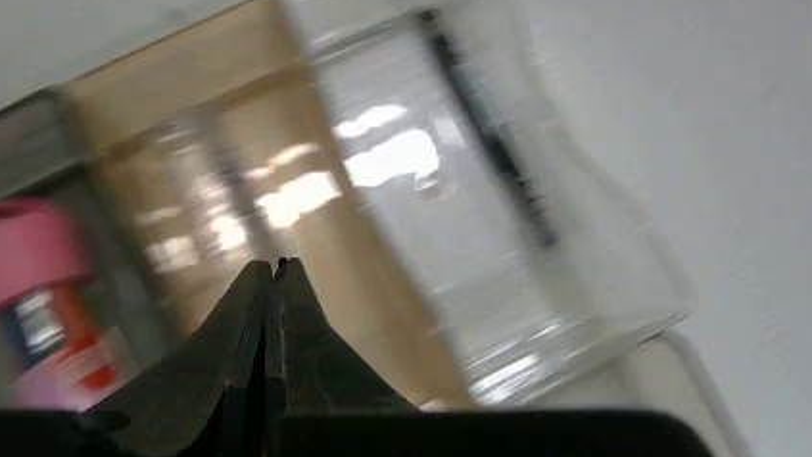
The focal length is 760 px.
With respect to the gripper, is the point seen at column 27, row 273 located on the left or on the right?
left
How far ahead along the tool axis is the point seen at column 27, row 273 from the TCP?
0.068 m
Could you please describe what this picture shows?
A dark gripper is held over clear and tan trays or containers on a pale surface, with some pink and red items at the left.
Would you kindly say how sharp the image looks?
Blurry, except for the gripper
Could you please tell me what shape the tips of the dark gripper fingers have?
The gripper fingers taper to narrow, pointed tips.
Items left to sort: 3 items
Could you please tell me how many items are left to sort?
3 items
